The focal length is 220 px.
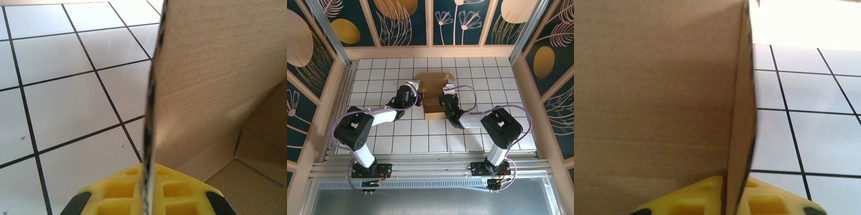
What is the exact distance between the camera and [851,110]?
0.311 meters

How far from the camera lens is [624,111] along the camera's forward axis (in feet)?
0.280

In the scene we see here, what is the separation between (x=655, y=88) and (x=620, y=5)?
1.15 inches

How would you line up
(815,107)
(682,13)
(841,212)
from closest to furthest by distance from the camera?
(682,13) < (841,212) < (815,107)

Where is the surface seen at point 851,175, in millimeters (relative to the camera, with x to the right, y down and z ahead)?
(148, 75, 233)

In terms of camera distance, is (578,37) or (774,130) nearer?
(578,37)

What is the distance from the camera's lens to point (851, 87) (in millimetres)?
351

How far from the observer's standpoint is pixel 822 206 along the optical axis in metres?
0.208

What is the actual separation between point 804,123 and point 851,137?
6.0 centimetres

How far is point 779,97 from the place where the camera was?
326 millimetres

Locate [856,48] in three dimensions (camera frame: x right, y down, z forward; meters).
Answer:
(0.292, -0.124, 0.443)

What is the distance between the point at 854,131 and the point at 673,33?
292 mm

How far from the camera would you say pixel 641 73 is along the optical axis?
0.078m

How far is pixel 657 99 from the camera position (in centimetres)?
8.2

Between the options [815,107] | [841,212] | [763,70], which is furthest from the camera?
[763,70]

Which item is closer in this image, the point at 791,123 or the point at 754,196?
the point at 754,196

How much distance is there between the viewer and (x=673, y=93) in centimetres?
8.1

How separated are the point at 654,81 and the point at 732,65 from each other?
0.095ft

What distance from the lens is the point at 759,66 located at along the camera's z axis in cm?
38.6

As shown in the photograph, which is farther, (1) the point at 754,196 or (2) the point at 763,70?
(2) the point at 763,70

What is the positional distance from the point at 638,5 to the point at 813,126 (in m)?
0.272

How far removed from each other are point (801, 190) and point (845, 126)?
4.94 inches

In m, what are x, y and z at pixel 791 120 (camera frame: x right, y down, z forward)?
(0.101, 0.018, 0.292)
